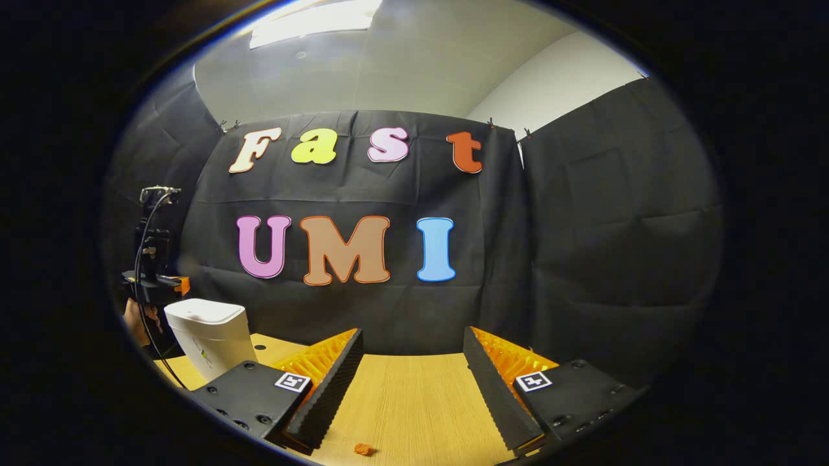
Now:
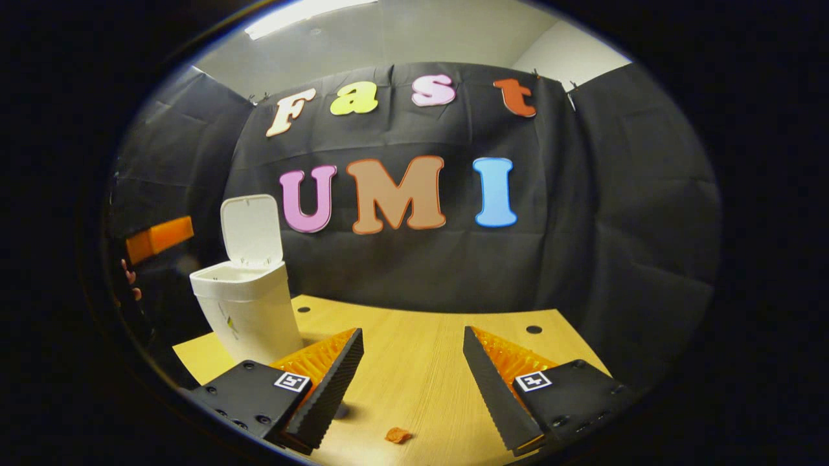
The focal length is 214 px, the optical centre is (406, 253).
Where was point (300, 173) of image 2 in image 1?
[257, 220]
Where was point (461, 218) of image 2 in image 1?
[404, 273]
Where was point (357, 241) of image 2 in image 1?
[308, 291]
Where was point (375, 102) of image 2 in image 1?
[333, 154]
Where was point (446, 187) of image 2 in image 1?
[391, 245]
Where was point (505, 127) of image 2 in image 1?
[450, 185]
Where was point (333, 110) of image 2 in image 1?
[293, 156]
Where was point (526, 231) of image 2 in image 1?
[464, 284]
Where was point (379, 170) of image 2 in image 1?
[330, 227]
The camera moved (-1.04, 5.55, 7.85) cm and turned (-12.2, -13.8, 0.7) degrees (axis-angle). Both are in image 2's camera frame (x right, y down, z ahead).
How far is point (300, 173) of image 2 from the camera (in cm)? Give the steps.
In image 1: (257, 220)
Lens distortion: too large to triangulate
Estimated depth: about 82.2 cm
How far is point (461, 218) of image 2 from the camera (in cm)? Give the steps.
In image 1: (404, 273)
Lens distortion: small
Corrected for the turn = (404, 273) rotated by (12.2, 13.8, -0.7) degrees = (457, 227)
Disparity in y = 227 - 218 = 9 px, too small to triangulate
Estimated depth: about 76.6 cm
